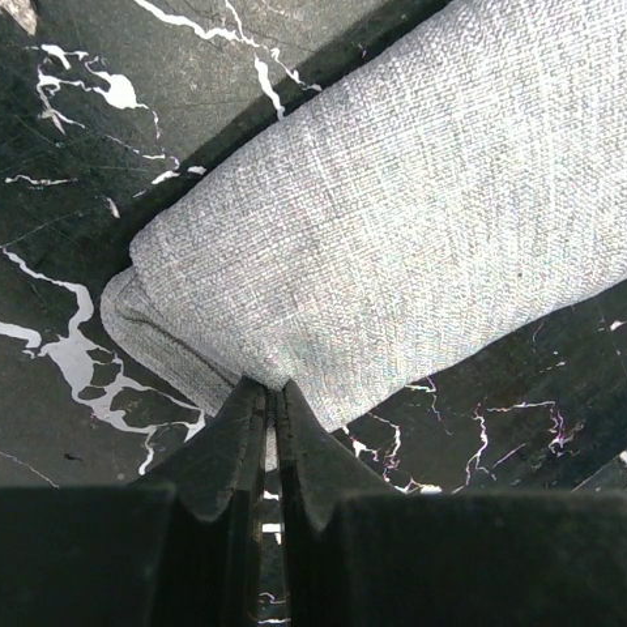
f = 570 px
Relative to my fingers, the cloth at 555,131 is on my right.
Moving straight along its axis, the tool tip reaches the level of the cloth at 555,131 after 0.02 meters.
